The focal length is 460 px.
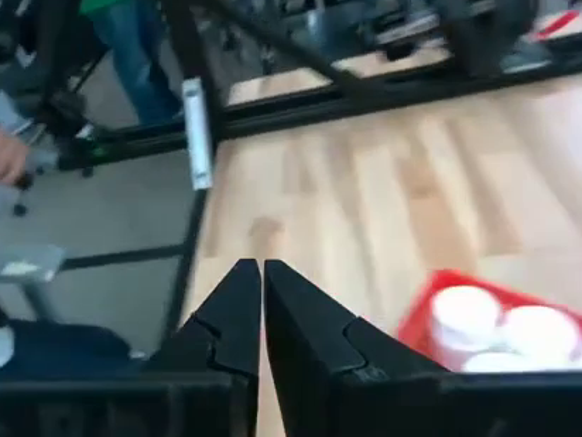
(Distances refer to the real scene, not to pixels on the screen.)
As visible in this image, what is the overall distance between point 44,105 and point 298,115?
0.373 m

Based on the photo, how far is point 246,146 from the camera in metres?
0.665

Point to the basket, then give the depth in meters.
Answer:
(512,334), 0.304 meters

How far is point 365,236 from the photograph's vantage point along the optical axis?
488 mm

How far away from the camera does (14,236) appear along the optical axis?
81.87 inches

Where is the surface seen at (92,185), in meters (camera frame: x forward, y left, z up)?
(2.266, 1.027, 0.168)

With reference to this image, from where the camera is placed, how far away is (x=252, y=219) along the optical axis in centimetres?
54.3

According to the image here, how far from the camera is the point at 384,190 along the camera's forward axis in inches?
21.14

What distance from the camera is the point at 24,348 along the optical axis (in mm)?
830

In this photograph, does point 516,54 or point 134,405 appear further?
point 516,54

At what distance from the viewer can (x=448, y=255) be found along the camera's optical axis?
45.3 cm

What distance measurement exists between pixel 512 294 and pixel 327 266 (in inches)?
6.67

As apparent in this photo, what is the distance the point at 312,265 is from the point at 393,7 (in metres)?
0.250

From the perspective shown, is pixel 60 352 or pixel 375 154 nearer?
pixel 375 154

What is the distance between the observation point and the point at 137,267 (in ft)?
5.751

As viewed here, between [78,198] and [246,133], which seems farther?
[78,198]

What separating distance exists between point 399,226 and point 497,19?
0.205 meters

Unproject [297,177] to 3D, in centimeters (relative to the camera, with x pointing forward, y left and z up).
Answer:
(58.5, -0.6, 5.2)
